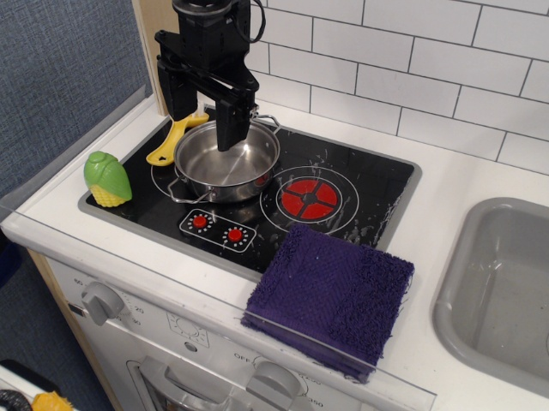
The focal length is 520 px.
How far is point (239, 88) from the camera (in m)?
0.364
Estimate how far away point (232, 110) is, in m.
0.375
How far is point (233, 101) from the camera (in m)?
0.373
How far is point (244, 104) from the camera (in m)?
0.376
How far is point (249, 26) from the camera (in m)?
0.381
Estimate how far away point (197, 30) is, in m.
0.354
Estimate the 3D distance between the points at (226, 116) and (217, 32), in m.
0.058
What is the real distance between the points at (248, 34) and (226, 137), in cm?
7.7
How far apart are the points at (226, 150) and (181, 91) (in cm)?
6.5
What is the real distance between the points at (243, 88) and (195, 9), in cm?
6.0
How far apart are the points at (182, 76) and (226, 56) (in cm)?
4.6
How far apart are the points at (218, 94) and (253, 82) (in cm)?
3.4
